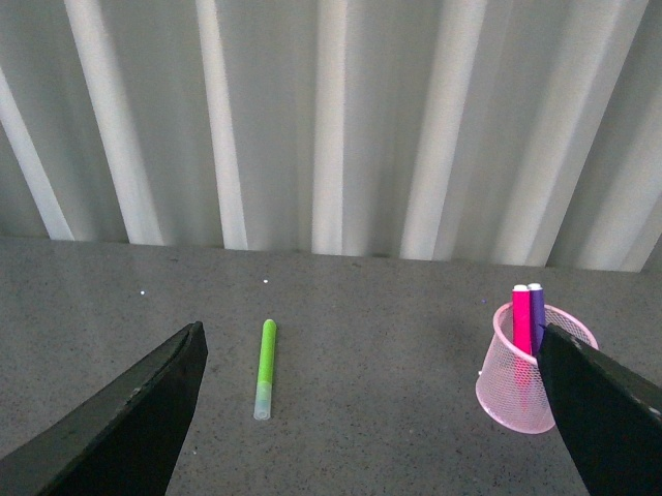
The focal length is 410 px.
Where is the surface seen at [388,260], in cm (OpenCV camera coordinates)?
(9.3, 1.2, 66.7)

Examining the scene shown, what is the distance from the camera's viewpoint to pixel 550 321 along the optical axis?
16.34 inches

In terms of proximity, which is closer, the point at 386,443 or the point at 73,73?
the point at 386,443

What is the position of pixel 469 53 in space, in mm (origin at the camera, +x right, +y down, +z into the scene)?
(167, -242, 494)

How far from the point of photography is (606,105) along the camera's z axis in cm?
53.1

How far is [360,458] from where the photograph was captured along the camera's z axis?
14.50 inches

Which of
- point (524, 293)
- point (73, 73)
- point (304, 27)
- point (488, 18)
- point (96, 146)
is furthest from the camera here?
point (96, 146)

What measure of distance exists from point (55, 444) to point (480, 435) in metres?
0.409

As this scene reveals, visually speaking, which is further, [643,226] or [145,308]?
[643,226]

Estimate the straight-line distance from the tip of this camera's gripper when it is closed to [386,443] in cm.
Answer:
32.3

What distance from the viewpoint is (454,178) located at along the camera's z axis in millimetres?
594

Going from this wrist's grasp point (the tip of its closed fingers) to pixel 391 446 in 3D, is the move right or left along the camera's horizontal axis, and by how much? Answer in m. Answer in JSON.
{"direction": "right", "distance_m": 0.047}

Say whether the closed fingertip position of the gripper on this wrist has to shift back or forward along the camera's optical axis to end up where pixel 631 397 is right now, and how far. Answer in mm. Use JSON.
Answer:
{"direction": "back", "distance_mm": 29}

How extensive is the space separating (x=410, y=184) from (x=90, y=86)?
1.510ft

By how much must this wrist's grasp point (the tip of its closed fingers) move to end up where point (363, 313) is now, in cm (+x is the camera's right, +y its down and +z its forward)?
(3.5, 5.8, 44.5)

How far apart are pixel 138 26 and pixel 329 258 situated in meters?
0.410

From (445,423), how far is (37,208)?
691 mm

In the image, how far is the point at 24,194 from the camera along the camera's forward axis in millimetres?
658

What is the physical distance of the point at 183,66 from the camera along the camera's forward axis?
561 millimetres

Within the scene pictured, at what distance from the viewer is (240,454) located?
1.201ft

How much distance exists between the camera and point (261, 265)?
2.098 ft

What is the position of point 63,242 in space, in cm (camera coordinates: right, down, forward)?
(-44.1, -1.9, 67.6)

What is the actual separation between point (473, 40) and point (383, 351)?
0.384 meters

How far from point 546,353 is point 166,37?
60.2 cm

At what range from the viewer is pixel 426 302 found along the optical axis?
576 millimetres

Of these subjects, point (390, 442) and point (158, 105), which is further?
point (158, 105)

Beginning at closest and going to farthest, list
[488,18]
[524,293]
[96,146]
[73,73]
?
1. [524,293]
2. [488,18]
3. [73,73]
4. [96,146]
